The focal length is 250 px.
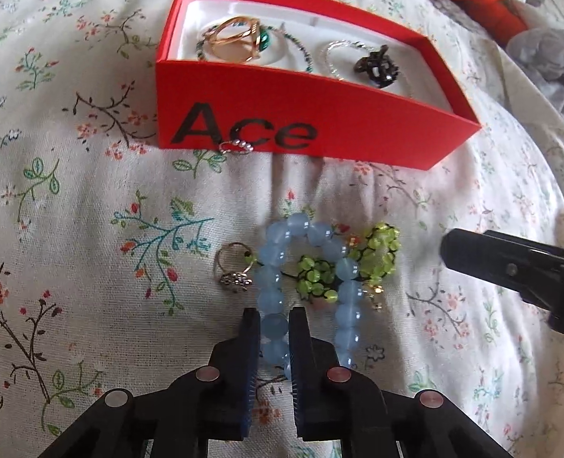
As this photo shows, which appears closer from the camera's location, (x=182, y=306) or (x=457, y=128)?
(x=182, y=306)

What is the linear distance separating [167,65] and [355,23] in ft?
0.464

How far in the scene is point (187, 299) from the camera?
11.5cm

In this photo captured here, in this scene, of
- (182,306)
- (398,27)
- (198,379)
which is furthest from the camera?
(398,27)

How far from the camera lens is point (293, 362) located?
8.3 centimetres

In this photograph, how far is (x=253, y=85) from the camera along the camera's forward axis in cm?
10.9

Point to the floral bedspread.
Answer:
(57, 246)

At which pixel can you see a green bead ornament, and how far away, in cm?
(314, 276), 13.3 cm

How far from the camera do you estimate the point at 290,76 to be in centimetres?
10.7

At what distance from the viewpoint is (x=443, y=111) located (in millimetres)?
131

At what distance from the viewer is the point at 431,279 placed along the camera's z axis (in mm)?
155

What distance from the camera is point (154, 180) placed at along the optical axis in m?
0.129

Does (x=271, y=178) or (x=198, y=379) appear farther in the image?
(x=271, y=178)

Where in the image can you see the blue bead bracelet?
(271, 278)

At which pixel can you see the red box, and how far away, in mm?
(298, 126), 137 mm

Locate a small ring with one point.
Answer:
[234, 268]

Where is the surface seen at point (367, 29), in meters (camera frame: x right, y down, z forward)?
(0.060, -0.140, 0.167)

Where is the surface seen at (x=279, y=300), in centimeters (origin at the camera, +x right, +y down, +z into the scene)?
(-0.1, 3.1, 12.6)

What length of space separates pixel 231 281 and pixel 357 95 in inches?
3.89

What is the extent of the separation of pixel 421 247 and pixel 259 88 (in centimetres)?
12.3

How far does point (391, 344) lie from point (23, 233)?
7.07 inches

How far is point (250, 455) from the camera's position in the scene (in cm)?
9.3
